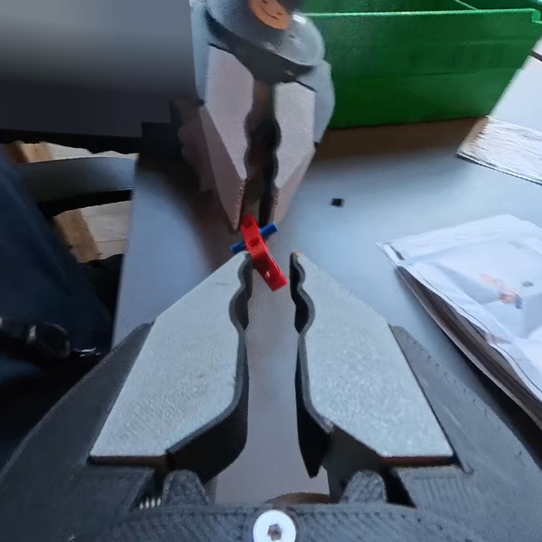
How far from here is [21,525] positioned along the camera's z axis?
0.052 metres

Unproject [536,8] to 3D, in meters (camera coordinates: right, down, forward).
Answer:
(0.260, -0.255, 0.363)

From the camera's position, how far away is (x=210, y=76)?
0.615ft

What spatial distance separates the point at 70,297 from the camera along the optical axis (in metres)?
0.301

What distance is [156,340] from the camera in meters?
0.089

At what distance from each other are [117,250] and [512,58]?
118.6 centimetres

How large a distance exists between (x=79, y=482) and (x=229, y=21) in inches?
8.81

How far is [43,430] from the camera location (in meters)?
0.066

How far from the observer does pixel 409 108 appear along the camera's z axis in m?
0.382

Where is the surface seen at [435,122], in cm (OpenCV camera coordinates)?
(18.4, -16.4, 40.7)

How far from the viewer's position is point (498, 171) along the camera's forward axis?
341 mm

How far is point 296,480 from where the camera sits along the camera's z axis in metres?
0.154

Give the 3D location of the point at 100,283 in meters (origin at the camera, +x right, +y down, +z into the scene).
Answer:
(-0.193, 0.017, 0.399)

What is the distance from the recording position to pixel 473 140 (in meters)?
0.380
